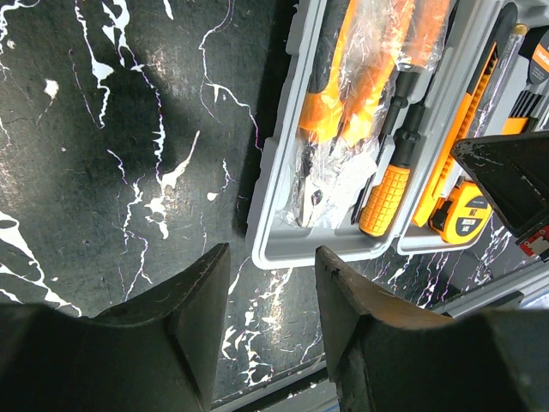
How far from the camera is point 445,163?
0.828ft

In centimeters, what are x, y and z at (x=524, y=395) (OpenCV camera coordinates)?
(2.3, 1.7, 3.1)

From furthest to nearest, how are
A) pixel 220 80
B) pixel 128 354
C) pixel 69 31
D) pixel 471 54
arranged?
pixel 471 54 → pixel 220 80 → pixel 69 31 → pixel 128 354

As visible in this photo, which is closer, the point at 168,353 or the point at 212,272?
the point at 168,353

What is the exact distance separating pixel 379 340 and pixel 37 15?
0.521ft

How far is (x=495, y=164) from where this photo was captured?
20.6 centimetres

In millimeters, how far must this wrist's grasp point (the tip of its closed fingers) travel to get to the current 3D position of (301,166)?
60

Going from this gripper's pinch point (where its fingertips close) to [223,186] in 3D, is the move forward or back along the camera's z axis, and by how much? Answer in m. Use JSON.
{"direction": "forward", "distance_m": 0.045}

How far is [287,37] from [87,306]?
18.5 centimetres

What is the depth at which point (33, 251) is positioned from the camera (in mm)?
161

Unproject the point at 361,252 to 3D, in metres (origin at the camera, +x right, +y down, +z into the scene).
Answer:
(0.063, 0.032, 0.247)

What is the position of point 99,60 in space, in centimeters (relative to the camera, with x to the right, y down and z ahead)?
(-7.5, -6.3, 14.0)

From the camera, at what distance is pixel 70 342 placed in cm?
4.1

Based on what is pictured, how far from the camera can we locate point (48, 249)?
0.164 metres

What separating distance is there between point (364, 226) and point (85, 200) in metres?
0.179

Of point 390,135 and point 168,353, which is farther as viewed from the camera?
point 390,135

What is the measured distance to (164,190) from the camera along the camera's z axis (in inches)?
7.04

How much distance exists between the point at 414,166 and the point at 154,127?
170mm

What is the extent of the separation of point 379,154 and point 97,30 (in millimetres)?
168

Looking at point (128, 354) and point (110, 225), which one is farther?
point (110, 225)

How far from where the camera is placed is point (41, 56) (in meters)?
0.130

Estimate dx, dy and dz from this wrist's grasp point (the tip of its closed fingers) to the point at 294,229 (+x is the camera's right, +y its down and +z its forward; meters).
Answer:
(0.015, -0.005, 0.078)

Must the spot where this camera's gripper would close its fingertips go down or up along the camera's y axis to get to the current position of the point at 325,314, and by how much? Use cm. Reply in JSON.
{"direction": "down", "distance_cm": 1.9}

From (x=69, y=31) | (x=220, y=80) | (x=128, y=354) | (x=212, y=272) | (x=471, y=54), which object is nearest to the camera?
(x=128, y=354)

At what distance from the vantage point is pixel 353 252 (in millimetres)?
244

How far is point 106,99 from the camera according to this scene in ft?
0.483
